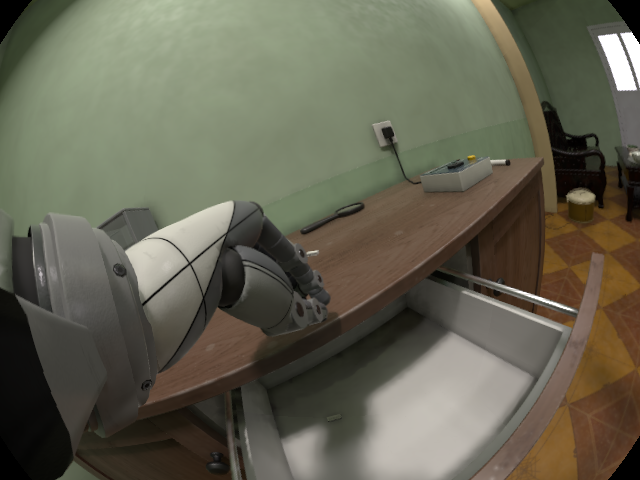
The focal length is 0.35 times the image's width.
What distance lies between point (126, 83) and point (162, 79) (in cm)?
13.2

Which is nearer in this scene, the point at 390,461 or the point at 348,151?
the point at 390,461

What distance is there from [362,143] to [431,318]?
1.824 ft

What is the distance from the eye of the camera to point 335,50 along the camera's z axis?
596mm

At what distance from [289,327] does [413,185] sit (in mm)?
622

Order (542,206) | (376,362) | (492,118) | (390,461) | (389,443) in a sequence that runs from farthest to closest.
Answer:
(492,118) > (542,206) > (376,362) > (389,443) > (390,461)

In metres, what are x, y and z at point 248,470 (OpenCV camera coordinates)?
(-0.079, 0.255, 0.147)

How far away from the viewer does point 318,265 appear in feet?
1.116

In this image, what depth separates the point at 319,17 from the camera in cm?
54.9

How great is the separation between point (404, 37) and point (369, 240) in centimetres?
101.8

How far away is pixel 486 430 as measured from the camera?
16.3 centimetres

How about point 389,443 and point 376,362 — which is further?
point 376,362

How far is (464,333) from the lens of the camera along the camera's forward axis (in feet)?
1.074

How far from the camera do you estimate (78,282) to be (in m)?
0.025

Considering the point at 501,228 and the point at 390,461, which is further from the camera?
the point at 501,228

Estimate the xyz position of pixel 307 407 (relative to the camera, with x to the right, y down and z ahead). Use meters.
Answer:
(-0.023, 0.302, 0.330)

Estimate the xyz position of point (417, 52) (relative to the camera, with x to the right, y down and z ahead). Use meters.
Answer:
(0.445, -0.855, 0.711)

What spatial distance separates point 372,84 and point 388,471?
994 mm

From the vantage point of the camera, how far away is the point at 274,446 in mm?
236

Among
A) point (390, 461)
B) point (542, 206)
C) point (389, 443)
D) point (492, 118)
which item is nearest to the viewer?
point (390, 461)

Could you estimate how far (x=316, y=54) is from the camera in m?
0.578

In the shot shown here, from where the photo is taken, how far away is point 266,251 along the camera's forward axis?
0.546 feet

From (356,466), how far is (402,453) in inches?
2.59
